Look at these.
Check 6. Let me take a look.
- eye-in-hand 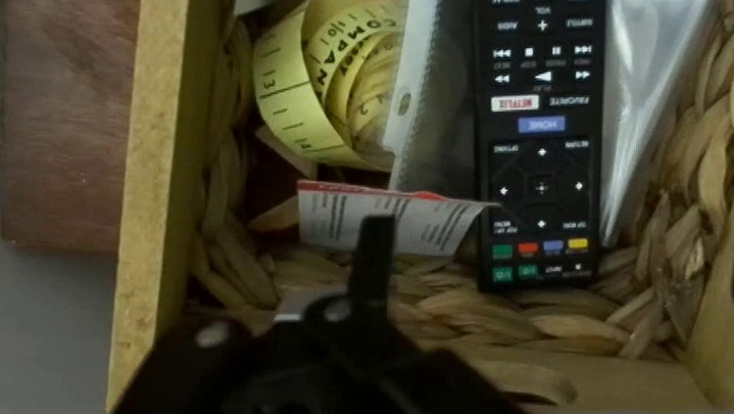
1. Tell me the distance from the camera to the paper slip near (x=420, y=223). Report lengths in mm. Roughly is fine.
252
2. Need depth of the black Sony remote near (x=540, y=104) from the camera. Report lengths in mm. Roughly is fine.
247
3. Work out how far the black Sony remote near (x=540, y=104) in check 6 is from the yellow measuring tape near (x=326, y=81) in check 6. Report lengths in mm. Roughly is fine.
72
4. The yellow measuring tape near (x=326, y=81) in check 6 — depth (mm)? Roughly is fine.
237
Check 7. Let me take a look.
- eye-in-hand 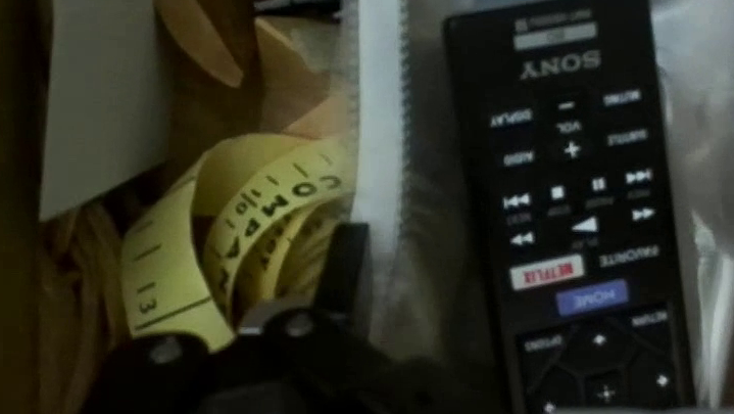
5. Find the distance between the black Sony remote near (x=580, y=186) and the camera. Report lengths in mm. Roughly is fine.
154
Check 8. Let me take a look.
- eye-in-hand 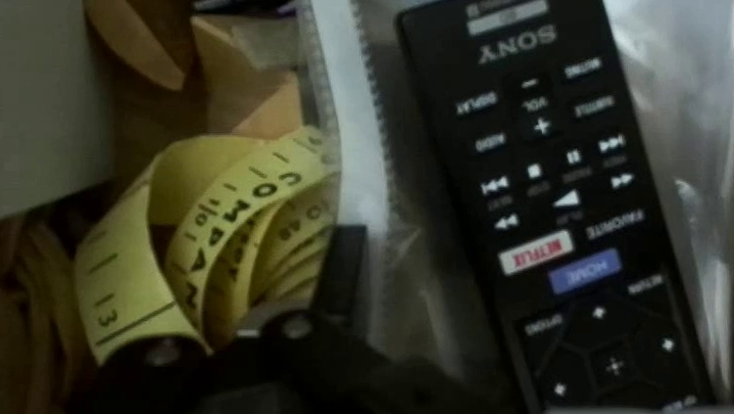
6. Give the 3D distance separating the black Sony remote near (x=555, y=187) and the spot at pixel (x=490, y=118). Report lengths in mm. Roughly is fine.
20
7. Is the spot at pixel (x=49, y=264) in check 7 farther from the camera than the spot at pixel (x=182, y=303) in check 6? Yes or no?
No
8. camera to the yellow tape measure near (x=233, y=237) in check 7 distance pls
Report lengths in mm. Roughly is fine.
152
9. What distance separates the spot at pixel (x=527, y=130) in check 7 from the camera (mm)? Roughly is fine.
152
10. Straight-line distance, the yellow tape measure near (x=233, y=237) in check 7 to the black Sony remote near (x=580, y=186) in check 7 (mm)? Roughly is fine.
72
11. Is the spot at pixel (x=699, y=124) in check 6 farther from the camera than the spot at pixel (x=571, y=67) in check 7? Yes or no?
Yes
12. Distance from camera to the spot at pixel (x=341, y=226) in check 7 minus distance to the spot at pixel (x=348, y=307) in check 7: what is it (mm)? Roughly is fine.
25
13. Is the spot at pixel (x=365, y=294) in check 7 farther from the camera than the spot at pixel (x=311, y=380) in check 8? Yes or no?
Yes
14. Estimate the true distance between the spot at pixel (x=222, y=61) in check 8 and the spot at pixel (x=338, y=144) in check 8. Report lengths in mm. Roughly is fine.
37
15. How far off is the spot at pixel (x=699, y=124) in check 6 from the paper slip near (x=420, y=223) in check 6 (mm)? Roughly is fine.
102
